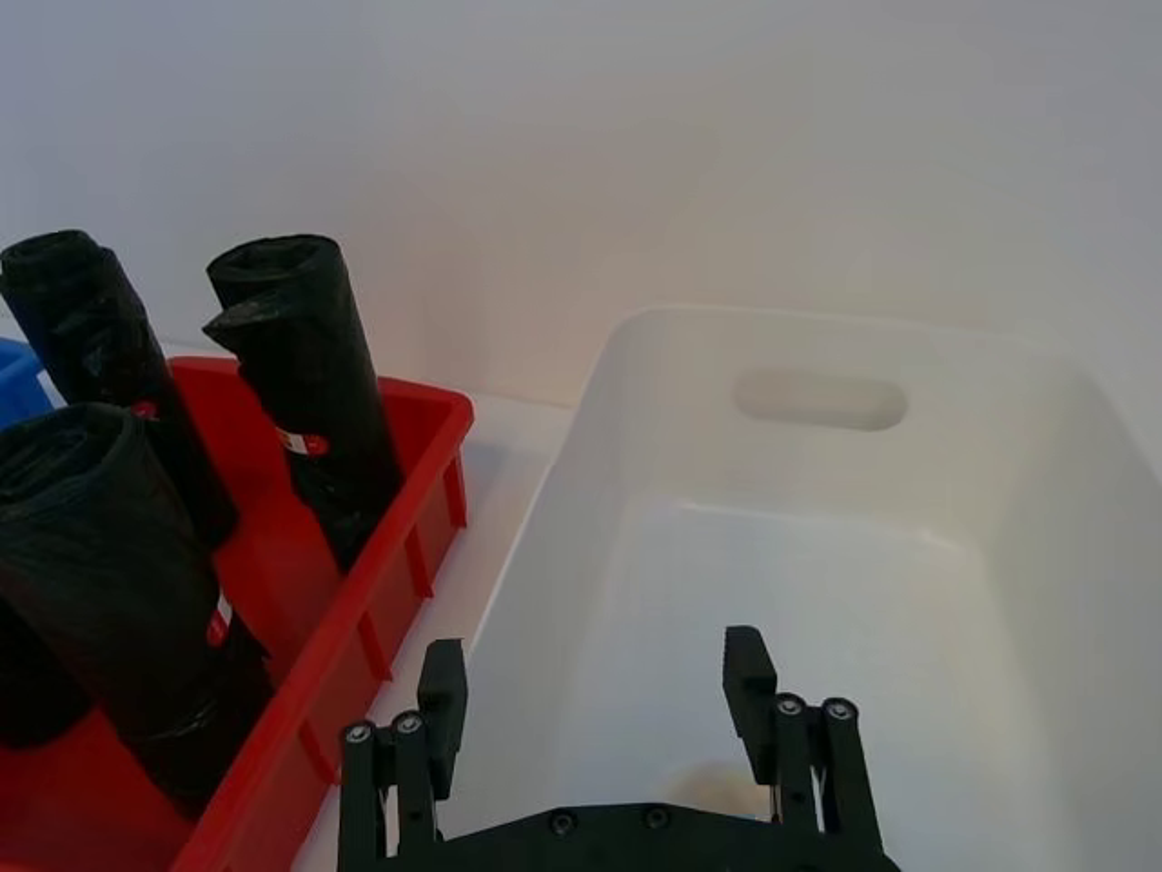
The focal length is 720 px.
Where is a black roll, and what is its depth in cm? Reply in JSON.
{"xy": [66, 289], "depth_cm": 26.8}
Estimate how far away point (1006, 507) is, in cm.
31.7
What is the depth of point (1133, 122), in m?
0.284
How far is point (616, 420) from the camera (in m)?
0.324
